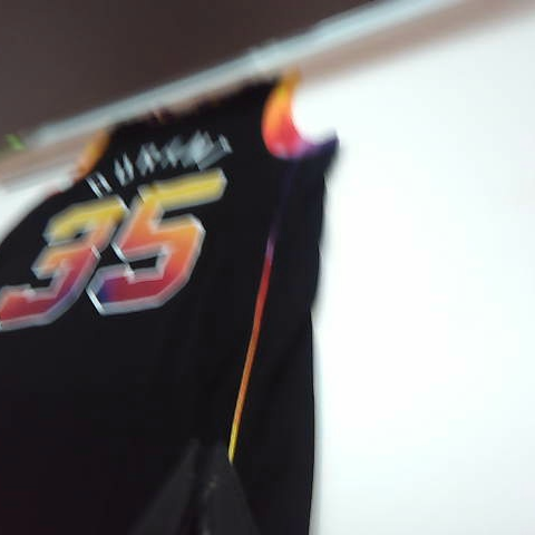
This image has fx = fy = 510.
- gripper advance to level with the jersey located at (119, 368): 21 centimeters.
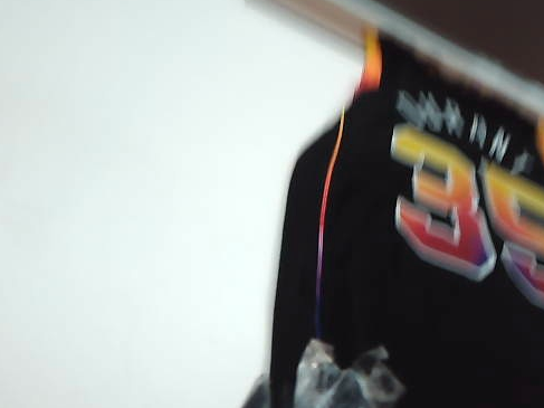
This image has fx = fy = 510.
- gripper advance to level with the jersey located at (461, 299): 23 centimeters.
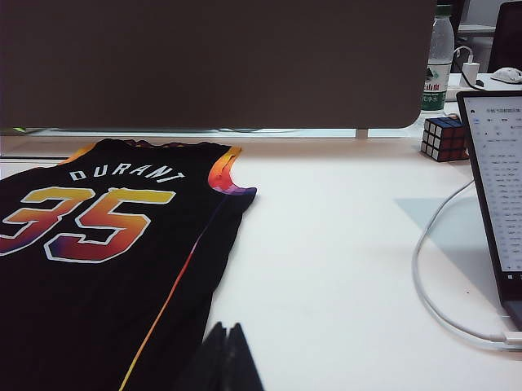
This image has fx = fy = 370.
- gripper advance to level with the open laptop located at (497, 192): 24 centimeters.
